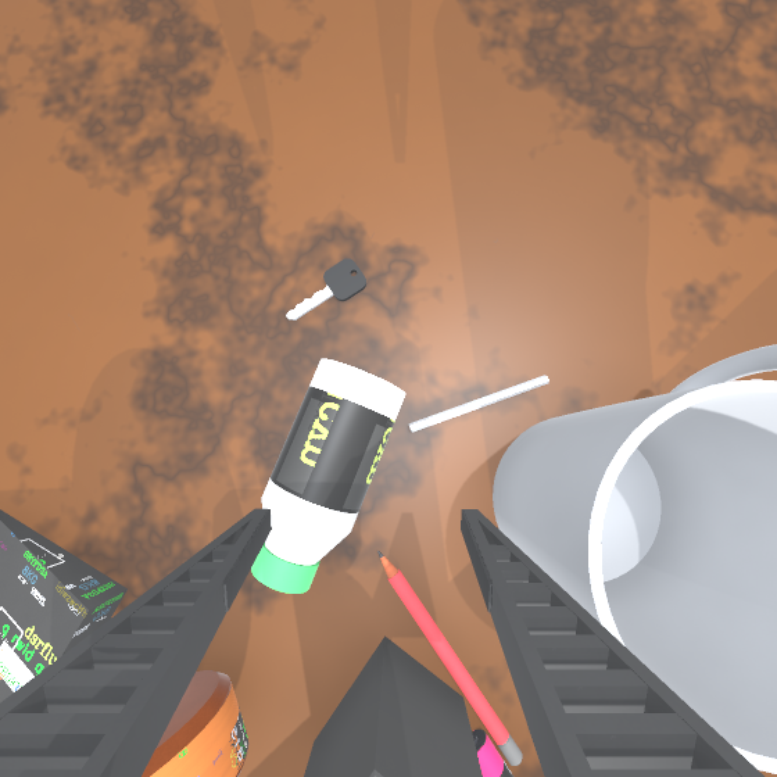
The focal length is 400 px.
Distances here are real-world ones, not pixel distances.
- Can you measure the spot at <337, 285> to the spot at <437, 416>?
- 10 cm
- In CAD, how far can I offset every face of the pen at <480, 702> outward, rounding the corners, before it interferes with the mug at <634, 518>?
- 5 cm
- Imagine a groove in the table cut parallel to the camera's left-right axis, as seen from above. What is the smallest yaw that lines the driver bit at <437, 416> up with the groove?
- 20 deg
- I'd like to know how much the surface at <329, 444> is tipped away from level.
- 2 deg
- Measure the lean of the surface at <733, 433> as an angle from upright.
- 1 deg
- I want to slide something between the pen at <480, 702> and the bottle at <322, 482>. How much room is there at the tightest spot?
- 2 cm
